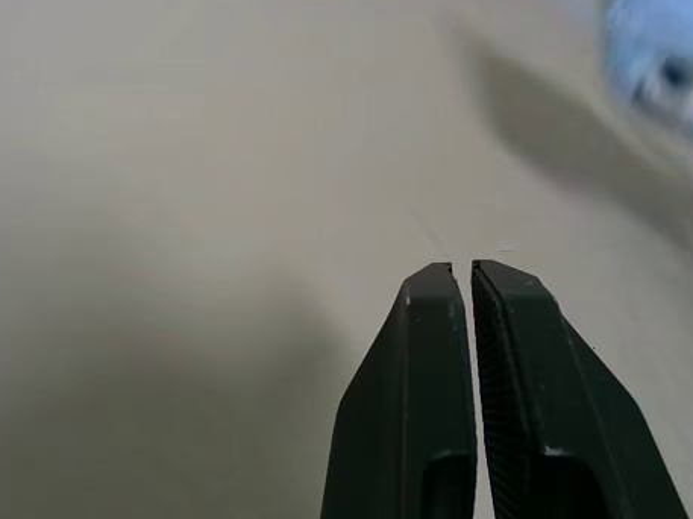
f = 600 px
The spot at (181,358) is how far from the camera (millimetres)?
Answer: 133 mm
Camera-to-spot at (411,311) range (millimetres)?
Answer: 76 mm
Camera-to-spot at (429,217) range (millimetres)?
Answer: 223 mm
